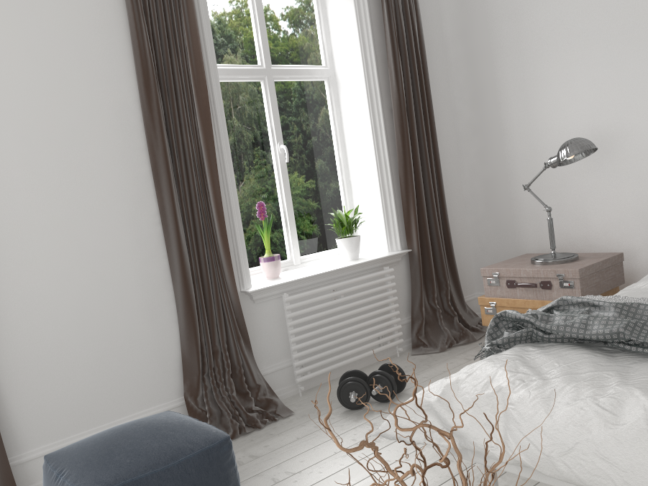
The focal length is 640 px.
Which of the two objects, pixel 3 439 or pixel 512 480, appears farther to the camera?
pixel 3 439

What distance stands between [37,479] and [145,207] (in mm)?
1345

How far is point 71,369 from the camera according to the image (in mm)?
2977

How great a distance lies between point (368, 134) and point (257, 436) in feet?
6.95

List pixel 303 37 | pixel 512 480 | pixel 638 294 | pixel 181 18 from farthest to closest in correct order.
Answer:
pixel 303 37 > pixel 181 18 > pixel 638 294 > pixel 512 480

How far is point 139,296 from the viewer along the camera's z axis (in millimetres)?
3193

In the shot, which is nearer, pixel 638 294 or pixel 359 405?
pixel 638 294

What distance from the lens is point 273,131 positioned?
13.5 feet

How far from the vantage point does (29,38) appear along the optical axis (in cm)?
289

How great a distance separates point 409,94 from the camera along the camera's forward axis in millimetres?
4278

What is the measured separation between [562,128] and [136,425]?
3.17m

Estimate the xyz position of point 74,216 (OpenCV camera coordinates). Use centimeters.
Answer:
(-117, -12, 300)

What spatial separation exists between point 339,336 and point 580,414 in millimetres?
2328

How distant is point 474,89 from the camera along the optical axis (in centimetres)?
457

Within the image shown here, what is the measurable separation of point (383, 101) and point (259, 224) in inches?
46.6

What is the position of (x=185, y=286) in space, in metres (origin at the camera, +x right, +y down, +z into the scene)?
(-0.70, 0.22, 3.26)

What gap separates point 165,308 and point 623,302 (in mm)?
2138

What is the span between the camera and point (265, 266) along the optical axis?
12.6 ft

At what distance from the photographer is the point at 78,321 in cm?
300

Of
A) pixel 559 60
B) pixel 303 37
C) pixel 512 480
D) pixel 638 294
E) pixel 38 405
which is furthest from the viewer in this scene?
pixel 303 37

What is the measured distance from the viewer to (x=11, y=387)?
281 cm

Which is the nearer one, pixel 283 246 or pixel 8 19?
pixel 8 19

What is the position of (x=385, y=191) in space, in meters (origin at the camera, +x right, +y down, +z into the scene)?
(0.42, -0.35, 4.32)
